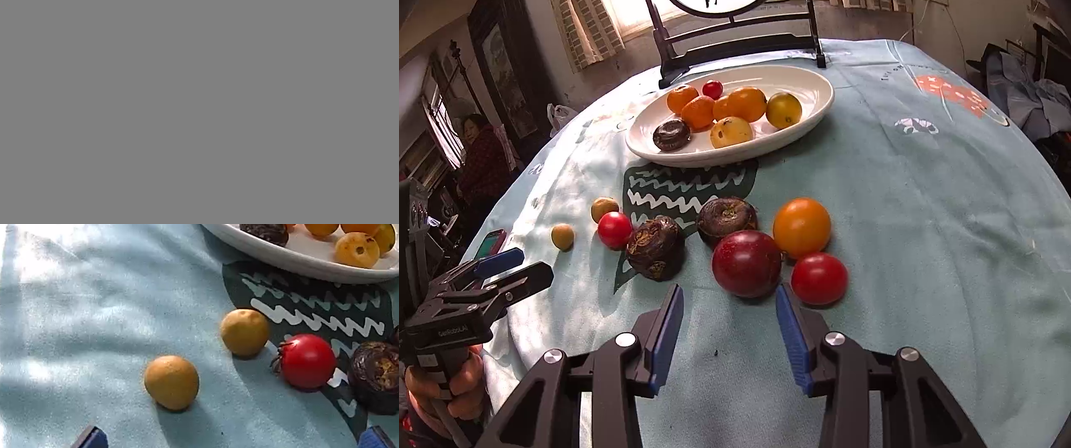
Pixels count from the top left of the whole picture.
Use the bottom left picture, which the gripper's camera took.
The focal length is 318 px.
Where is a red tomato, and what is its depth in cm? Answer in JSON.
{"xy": [307, 361], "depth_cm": 16.6}
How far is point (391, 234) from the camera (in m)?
0.279
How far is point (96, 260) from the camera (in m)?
0.220
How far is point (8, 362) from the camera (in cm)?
15.0
